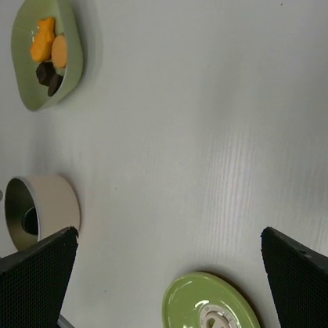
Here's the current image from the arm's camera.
What's the horizontal offset of the pale green dish located at <22, 31> from the tool tip in this view (centimetres)? Answer in JSON. Count right as positive. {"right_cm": -21.6}
What's the horizontal offset of the green lid located at <190, 313> from the tool tip in this view (centimetres)? Answer in JSON. Count right as positive. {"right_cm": 2.0}
How far in the gripper's pointing direction does the pale green dish located at <22, 31> lie beyond the fingertips (centimetres)? Answer in JSON. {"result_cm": 38.1}
How far forward until the jaws are level with the green lid located at <190, 313> (centimetres)? Answer in JSON. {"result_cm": 2.3}
